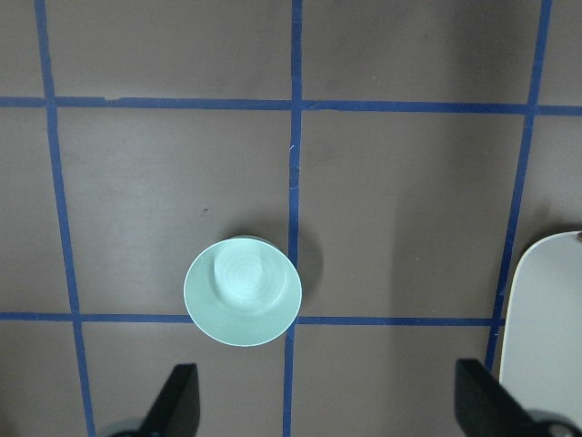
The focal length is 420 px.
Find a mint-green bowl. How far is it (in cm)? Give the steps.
Pixel: (241, 284)
Endpoints: (202, 252), (282, 332)
Span in pixels = sqrt((282 - 202)^2 + (332 - 252)^2) = 113 px
True span ≈ 11.6 cm
Distance = focal length * true span / span in pixels = 420 * 11.6 / 113 = 43.1 cm
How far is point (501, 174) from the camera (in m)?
0.438
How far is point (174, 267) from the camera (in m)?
0.462
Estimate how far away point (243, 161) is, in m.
0.432
